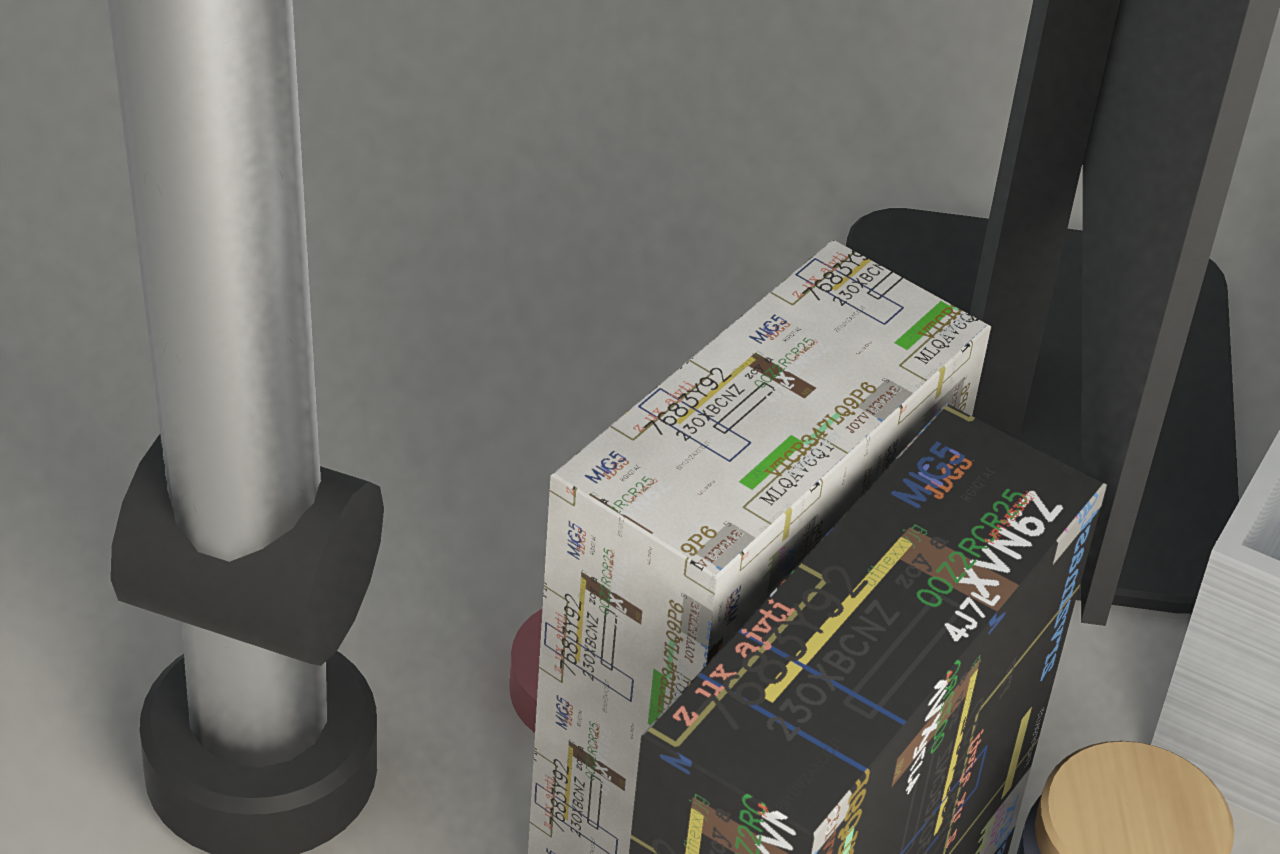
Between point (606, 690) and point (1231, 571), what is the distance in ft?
0.757

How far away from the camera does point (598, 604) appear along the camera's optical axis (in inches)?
33.12

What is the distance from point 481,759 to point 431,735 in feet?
0.071

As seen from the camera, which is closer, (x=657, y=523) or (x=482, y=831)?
(x=657, y=523)

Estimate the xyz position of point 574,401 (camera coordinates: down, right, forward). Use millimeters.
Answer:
(-11, -27, 1143)

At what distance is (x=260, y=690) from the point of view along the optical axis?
0.925 metres

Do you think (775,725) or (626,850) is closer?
(775,725)

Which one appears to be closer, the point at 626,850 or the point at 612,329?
the point at 626,850

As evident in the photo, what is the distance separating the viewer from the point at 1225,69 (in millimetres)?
730

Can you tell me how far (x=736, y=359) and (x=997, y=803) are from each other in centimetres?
18.2

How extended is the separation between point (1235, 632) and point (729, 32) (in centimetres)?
48.8

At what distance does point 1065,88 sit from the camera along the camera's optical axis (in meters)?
1.008

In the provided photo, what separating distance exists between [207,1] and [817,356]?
9.65 inches

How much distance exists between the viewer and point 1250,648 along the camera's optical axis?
3.149 feet

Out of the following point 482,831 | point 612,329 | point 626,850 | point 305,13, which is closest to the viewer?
point 626,850

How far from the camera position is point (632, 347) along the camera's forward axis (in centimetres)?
116.9

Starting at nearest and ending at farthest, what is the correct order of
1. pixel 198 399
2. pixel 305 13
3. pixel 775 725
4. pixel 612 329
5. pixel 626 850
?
pixel 775 725 → pixel 198 399 → pixel 626 850 → pixel 612 329 → pixel 305 13

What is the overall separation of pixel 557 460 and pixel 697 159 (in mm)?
208

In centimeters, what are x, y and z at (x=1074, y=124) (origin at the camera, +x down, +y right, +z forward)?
(-11.3, 16.2, 101.9)

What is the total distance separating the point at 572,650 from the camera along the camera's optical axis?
0.865 metres

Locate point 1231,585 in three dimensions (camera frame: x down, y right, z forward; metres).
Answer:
(0.055, 0.205, 0.946)

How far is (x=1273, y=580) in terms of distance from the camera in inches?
36.80

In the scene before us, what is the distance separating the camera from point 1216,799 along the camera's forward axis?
2.814 feet
